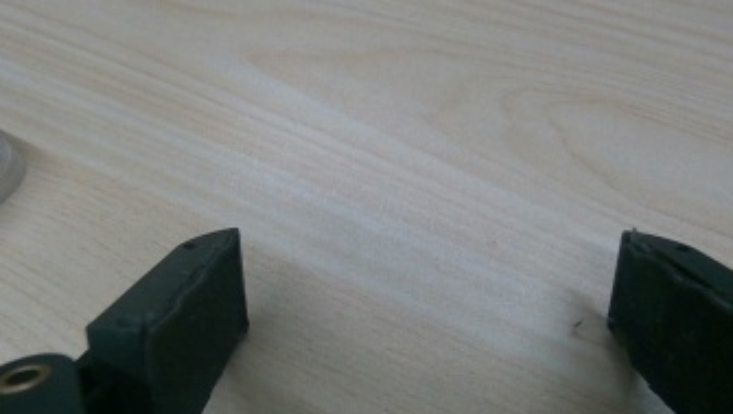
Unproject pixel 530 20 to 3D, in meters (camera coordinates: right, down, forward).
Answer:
(0.052, -0.059, 0.152)

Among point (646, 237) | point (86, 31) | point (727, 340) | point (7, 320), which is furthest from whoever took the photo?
point (86, 31)

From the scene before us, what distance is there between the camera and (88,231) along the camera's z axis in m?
0.116

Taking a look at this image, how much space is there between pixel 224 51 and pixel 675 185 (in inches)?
5.19

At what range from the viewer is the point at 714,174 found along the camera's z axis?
11.8cm

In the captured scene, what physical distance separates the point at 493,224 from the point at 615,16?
0.298ft

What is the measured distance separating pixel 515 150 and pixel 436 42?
0.046m

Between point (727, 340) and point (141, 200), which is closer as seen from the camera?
point (727, 340)

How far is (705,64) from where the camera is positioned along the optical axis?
0.139m

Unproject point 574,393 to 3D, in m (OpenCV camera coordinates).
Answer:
(0.042, 0.037, 0.092)

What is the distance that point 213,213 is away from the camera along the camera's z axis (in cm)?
11.7

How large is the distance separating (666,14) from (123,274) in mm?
176

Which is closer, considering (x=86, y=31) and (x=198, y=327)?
(x=198, y=327)

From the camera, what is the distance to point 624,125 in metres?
0.128

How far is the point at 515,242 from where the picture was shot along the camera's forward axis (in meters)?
0.110

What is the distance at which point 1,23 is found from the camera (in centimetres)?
15.9

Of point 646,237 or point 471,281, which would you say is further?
point 471,281

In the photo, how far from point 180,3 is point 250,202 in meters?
0.085

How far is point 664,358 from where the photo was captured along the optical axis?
7.2cm

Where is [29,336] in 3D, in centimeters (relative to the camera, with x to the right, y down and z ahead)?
(-7.2, 2.8, 10.3)

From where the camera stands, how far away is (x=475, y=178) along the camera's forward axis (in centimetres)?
12.0

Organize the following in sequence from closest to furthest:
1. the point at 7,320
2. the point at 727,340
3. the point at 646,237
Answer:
the point at 727,340 → the point at 646,237 → the point at 7,320

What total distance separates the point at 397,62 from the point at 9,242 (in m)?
0.111
